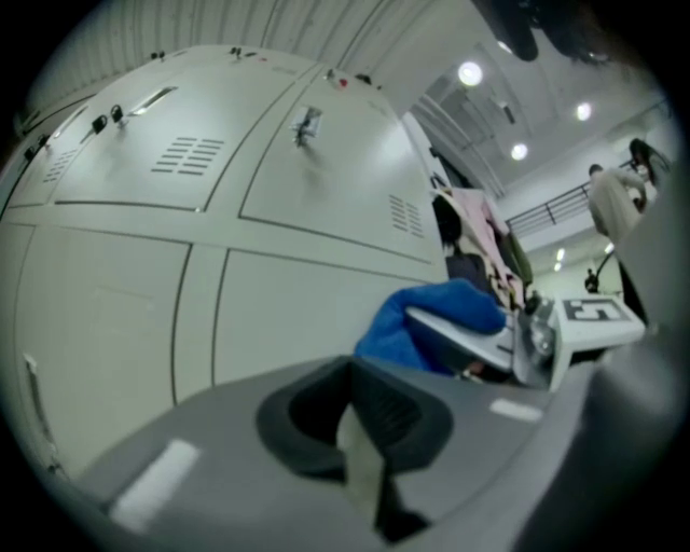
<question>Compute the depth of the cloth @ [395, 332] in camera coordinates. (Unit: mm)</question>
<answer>151 mm.</answer>
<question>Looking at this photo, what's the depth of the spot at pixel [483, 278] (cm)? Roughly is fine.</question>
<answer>55 cm.</answer>
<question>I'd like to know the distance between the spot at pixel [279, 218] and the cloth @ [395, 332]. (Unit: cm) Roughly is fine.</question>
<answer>16 cm.</answer>
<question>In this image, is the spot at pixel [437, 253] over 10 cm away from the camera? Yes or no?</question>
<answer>Yes.</answer>
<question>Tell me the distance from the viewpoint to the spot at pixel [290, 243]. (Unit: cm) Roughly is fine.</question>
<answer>14 cm.</answer>
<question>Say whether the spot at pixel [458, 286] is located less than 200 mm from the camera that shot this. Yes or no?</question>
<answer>Yes.</answer>
